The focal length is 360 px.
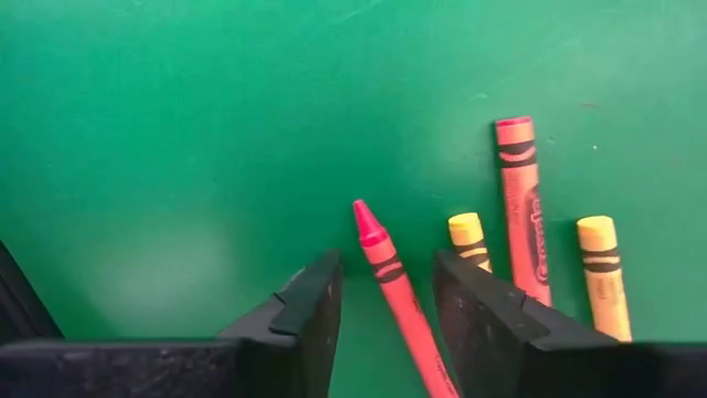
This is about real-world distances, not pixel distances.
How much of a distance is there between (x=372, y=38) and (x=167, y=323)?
0.110m

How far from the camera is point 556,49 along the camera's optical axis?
0.091m

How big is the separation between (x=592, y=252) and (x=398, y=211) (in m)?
0.055

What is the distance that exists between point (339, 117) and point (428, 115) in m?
0.024

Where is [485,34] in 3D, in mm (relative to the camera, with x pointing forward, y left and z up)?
(92, -33, 43)

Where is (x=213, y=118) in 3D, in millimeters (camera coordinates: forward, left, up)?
(102, 41, 24)

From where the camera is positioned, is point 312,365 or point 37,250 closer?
point 312,365

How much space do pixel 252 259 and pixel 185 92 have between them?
5.3cm

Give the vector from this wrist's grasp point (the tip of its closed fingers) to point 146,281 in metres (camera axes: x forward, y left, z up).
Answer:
(0.006, 0.079, -0.007)

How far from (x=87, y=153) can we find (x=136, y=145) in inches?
0.64

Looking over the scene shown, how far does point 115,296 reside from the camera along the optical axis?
0.387ft

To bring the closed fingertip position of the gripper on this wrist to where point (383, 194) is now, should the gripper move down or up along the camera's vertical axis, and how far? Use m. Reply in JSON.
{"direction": "up", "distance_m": 0.021}

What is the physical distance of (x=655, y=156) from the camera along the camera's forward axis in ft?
0.310

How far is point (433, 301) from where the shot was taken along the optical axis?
10.9 centimetres

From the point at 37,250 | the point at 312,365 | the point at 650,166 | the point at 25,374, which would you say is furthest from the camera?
the point at 37,250

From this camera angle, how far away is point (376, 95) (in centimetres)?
9.7

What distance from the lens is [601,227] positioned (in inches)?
3.75

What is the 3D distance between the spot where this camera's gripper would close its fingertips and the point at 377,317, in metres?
0.017

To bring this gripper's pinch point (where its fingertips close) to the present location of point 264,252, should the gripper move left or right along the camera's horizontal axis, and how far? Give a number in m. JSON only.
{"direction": "left", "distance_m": 0.038}

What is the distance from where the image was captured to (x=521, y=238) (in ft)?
0.319

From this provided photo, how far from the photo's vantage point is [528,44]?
0.091m

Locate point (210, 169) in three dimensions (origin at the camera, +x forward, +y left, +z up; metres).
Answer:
(0.106, 0.043, 0.010)

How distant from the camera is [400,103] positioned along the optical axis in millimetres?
97

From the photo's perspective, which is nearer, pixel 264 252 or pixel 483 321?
pixel 483 321

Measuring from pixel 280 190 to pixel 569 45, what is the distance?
0.086 m

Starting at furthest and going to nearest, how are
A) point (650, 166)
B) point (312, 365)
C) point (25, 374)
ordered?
point (650, 166), point (312, 365), point (25, 374)

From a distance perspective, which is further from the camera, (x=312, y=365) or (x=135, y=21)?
(x=135, y=21)
